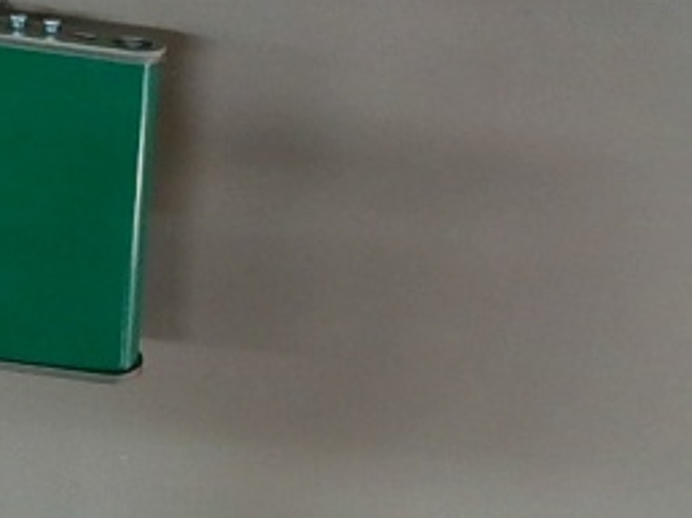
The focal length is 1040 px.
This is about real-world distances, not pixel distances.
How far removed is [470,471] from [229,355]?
15.3 cm

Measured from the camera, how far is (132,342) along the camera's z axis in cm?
48.4

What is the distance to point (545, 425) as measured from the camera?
0.580 meters

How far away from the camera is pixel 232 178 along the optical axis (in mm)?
516

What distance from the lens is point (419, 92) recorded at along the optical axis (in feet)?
1.621

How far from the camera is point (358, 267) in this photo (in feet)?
1.764

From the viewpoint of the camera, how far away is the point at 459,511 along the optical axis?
609 millimetres

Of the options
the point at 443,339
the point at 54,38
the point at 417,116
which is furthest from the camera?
the point at 443,339

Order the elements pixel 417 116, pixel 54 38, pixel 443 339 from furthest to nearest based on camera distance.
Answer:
1. pixel 443 339
2. pixel 417 116
3. pixel 54 38

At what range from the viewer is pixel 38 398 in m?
0.579

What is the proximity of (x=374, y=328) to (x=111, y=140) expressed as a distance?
18.6 centimetres

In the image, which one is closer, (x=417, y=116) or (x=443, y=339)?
(x=417, y=116)

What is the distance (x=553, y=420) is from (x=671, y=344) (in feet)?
0.250

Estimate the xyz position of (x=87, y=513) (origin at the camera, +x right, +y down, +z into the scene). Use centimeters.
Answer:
(-15.1, 14.8, 61.5)

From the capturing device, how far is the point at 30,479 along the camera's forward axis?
1.982ft

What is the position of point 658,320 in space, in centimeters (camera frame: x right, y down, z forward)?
(16.4, 3.2, 55.0)

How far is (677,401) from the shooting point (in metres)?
0.572

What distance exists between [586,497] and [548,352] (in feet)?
0.332

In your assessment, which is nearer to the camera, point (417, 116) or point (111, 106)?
point (111, 106)

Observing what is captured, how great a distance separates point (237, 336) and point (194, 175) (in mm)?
95

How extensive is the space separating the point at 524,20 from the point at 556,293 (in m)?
0.147

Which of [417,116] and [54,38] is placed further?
[417,116]

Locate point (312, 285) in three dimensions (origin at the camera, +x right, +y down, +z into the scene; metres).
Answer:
(-0.017, 0.013, 0.543)
